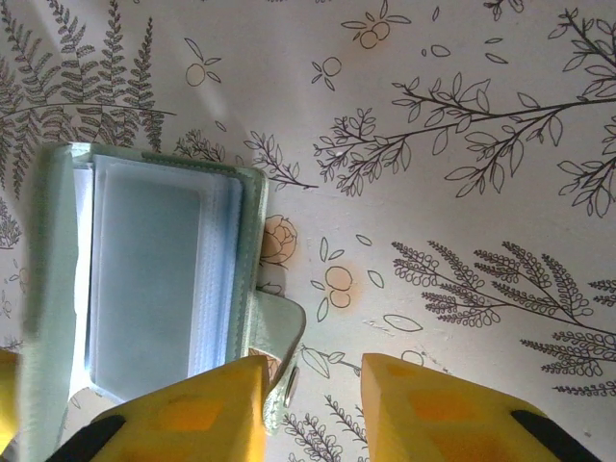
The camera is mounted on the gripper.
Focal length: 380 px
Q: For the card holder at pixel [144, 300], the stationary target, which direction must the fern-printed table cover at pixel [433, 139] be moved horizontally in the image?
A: left
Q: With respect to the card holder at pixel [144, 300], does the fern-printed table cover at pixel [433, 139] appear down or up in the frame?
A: up
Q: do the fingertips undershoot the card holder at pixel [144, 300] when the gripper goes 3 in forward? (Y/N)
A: N
